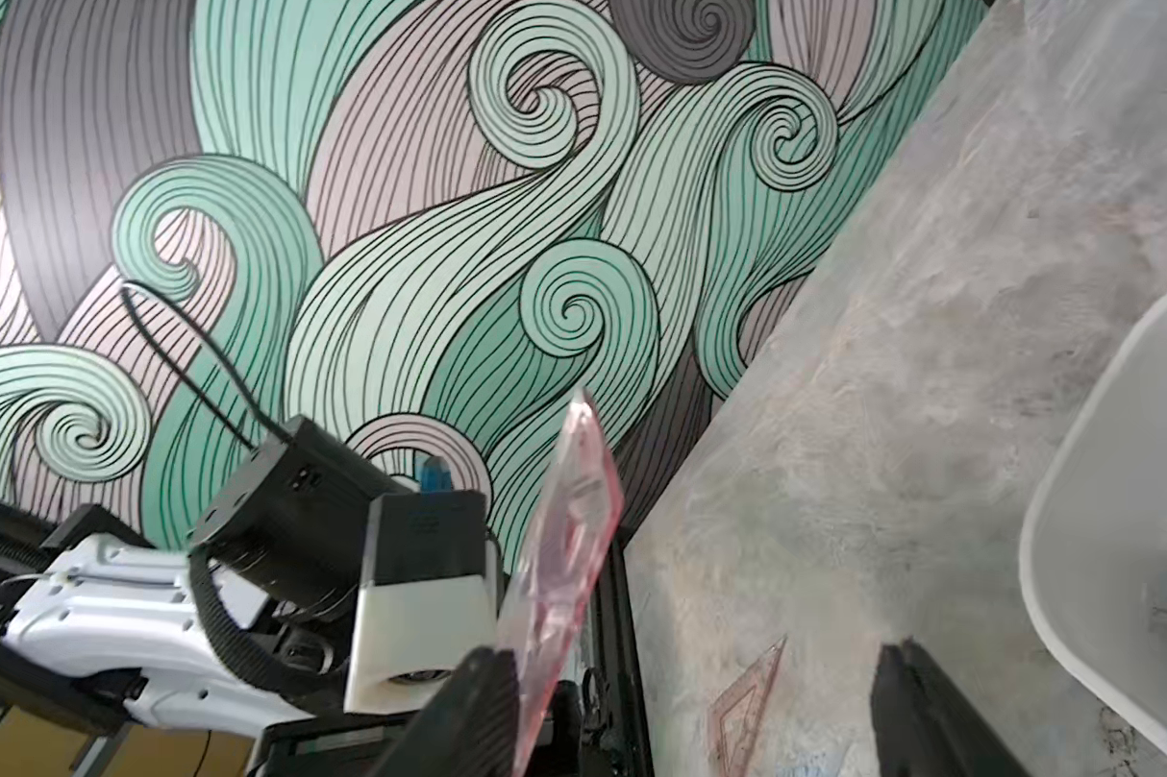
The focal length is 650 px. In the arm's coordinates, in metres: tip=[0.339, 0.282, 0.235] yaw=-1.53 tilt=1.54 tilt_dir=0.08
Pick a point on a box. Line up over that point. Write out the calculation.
Box: at (1140, 361)
Spot straight below the gripper: below the image
Offset right in the image: about 0.062 m
Offset up in the image: about 0.166 m
Image right, in the arm's axes = (cos(yaw), sin(yaw)) = (cos(-1.53), sin(-1.53)) = (0.041, -0.999)
Image up, in the arm's axes = (-sin(yaw), cos(yaw)) = (0.999, 0.041)
Move = offset right * image right + offset up * image up = 0.062 * (0.041, -0.999) + 0.166 * (0.999, 0.041) = (0.168, -0.055) m
New position = tip + move = (0.339, 0.282) + (0.168, -0.055) = (0.507, 0.227) m
Length of the move = sqrt(0.168^2 + (-0.055)^2) = 0.177 m
Lined up already (within 0.02 m)? 0.177 >= 0.02, so no
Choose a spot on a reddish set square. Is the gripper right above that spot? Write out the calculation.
Reddish set square: at (747, 719)
Spot straight below the gripper: below the image
Offset right in the image: about -0.262 m
Offset up in the image: about 0.197 m
Image right, in the arm's axes = (cos(yaw), sin(yaw)) = (cos(-1.53), sin(-1.53)) = (0.041, -0.999)
Image up, in the arm's axes = (-sin(yaw), cos(yaw)) = (0.999, 0.041)
Move = offset right * image right + offset up * image up = -0.262 * (0.041, -0.999) + 0.197 * (0.999, 0.041) = (0.186, 0.270) m
New position = tip + move = (0.339, 0.282) + (0.186, 0.270) = (0.525, 0.552) m
Length of the move = sqrt(0.186^2 + 0.270^2) = 0.328 m
Lined up (within 0.02 m)? 0.328 >= 0.02, so no
